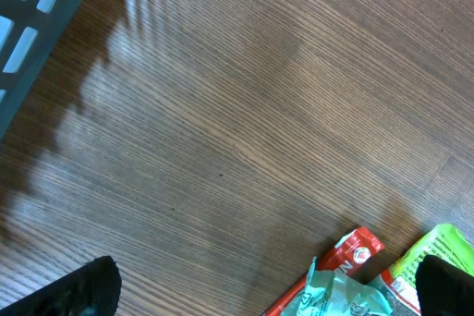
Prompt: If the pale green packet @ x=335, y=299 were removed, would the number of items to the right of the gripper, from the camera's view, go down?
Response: Yes

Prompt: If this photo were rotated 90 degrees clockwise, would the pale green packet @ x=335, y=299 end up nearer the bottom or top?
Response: Bottom

